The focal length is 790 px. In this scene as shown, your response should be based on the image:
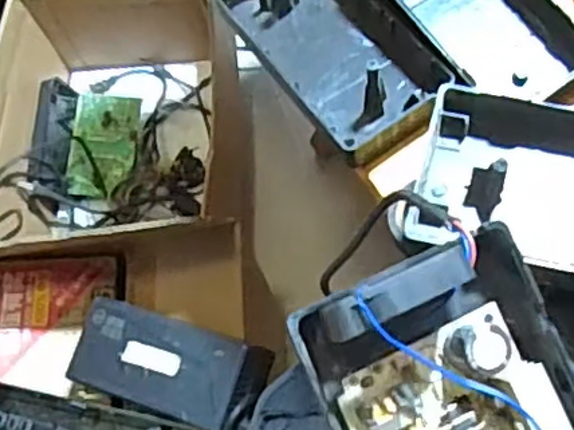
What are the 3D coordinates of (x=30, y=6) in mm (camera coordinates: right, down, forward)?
(-319, -266, 1040)

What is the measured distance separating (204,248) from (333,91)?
1.040 ft

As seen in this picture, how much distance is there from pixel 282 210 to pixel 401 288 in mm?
849

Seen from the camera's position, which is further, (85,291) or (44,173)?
(44,173)

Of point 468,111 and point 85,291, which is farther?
point 85,291

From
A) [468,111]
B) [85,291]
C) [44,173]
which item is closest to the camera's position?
[468,111]

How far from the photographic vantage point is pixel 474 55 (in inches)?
18.32

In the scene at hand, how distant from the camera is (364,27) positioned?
0.487 meters

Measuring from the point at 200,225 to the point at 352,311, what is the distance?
0.515m

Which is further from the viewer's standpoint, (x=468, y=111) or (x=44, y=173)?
(x=44, y=173)

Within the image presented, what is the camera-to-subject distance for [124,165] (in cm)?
106.3

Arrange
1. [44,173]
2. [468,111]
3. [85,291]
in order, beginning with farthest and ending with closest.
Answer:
[44,173]
[85,291]
[468,111]

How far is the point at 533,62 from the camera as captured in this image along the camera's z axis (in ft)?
1.504

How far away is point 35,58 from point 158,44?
0.535 ft

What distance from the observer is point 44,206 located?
1.055 metres

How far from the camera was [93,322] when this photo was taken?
0.690 m

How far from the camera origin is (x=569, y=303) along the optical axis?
1.309 feet

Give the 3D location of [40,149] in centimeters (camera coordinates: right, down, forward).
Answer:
(-30.0, -8.5, 103.8)

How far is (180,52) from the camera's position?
1.153 metres

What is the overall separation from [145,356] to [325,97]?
295 millimetres

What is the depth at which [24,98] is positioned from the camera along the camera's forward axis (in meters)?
1.025

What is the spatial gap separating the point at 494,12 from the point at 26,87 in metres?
0.719

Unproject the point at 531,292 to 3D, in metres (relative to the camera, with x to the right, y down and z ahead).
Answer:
(0.092, 0.030, 0.288)
